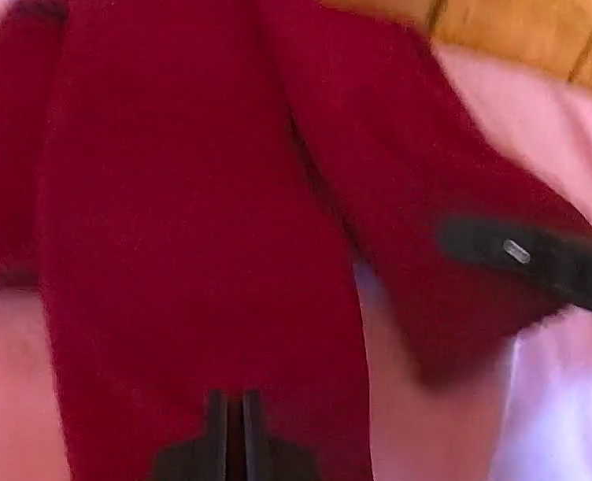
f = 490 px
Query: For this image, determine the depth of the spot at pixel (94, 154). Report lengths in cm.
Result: Roughly 19.3 centimeters.
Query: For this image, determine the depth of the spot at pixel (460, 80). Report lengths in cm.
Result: Roughly 40.0 centimeters.
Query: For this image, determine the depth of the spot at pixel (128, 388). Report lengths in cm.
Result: Roughly 13.3 centimeters.
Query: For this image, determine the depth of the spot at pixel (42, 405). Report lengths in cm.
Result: Roughly 13.5 centimeters.
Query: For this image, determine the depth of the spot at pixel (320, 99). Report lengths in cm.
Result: Roughly 25.0 centimeters.
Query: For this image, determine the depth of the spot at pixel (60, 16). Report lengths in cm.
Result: Roughly 26.9 centimeters.
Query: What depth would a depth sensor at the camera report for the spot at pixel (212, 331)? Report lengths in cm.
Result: Roughly 15.5 centimeters.
